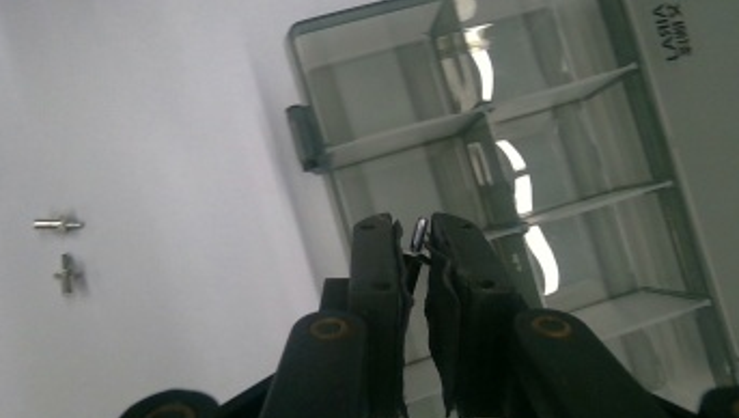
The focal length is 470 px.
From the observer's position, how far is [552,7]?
0.22m

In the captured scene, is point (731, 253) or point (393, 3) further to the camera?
point (731, 253)

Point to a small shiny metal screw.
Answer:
[416,229]

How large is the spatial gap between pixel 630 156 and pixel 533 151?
0.05m

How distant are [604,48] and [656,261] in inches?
4.12

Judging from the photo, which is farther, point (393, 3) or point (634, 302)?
point (634, 302)

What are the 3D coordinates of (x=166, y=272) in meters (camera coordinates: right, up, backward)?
(-0.090, -0.028, -0.208)

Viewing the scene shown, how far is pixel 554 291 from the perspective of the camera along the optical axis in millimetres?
219

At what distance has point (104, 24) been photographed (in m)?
0.21

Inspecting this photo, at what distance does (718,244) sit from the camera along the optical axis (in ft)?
0.72

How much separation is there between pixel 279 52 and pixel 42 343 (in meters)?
0.17

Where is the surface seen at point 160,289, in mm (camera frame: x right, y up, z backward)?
(-93, -36, -207)

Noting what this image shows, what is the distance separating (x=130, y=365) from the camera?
0.670ft

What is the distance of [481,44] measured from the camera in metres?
0.22

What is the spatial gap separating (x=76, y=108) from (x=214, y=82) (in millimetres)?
62

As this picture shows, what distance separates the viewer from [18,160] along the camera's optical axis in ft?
0.68

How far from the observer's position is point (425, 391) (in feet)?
0.58
